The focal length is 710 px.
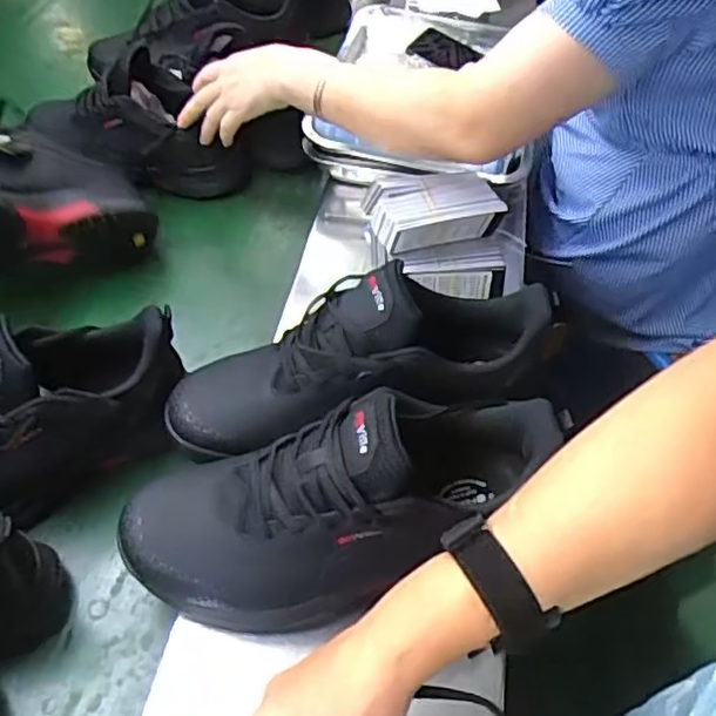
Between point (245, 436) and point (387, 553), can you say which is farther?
point (245, 436)

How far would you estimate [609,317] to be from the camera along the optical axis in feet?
2.86

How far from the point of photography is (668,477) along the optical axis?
0.967ft

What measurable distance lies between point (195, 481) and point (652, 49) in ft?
1.59

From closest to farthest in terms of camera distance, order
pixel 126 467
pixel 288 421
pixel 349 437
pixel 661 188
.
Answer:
pixel 349 437 → pixel 288 421 → pixel 126 467 → pixel 661 188

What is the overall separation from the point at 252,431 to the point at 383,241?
0.24 meters

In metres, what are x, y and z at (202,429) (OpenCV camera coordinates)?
(-0.121, 0.055, 0.551)

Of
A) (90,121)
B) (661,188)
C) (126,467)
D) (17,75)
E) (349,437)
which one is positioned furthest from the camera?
(17,75)

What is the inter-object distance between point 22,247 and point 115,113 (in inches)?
7.84

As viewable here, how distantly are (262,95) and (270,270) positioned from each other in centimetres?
18.0

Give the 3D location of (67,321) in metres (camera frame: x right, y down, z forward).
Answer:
(-0.332, -0.042, 0.808)

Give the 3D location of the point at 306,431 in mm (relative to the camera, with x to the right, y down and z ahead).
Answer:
(-35, 50, 483)

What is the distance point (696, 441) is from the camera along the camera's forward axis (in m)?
0.29

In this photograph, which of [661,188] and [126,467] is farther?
[661,188]

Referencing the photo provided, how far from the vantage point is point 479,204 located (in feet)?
2.16

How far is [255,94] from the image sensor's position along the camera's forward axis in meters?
0.72

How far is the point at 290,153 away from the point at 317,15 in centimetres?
30.8

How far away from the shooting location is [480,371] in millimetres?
540

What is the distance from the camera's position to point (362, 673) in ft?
1.06

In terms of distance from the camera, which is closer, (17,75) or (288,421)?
(288,421)

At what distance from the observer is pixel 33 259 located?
72.3 centimetres

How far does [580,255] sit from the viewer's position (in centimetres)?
80.1

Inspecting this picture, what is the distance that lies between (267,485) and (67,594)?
206 millimetres
